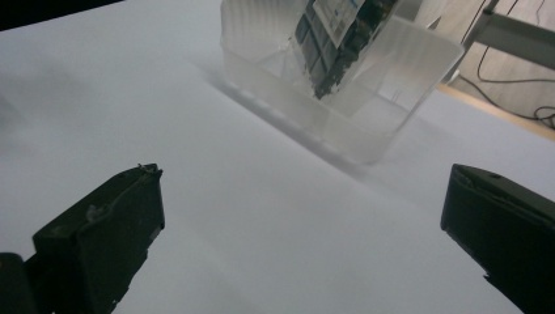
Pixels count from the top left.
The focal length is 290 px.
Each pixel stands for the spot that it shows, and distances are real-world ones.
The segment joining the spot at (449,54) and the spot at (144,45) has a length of 38.7 centimetres.
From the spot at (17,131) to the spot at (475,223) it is 37.9 centimetres.
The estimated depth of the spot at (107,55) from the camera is 38.0 centimetres.
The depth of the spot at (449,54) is 29.4 centimetres.
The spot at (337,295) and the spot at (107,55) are 39.9 centimetres apart.
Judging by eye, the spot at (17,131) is 28.4 centimetres from the camera.
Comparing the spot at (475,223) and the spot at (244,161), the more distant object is the spot at (244,161).
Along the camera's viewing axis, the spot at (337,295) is 21.0 centimetres out.
